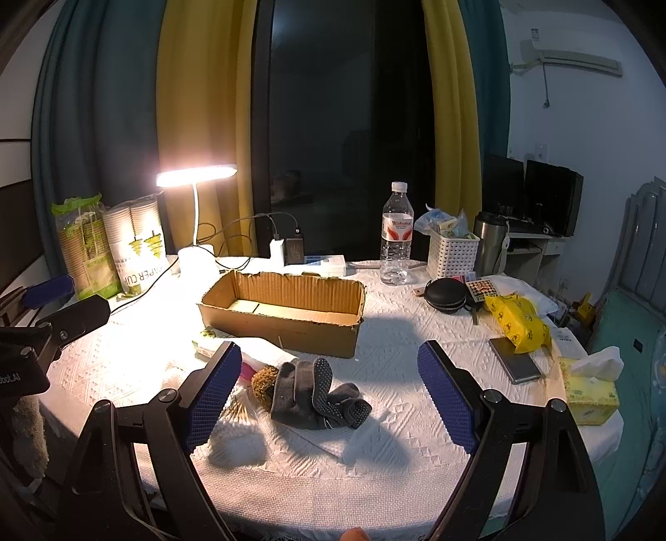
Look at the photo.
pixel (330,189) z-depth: 99.0 centimeters
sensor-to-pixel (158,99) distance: 49.0 centimeters
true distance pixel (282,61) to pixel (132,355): 102.6 centimeters
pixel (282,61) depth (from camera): 71.5 centimeters
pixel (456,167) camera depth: 92.4 centimeters
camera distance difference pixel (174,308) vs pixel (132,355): 13.5 centimeters
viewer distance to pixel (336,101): 84.5 centimeters
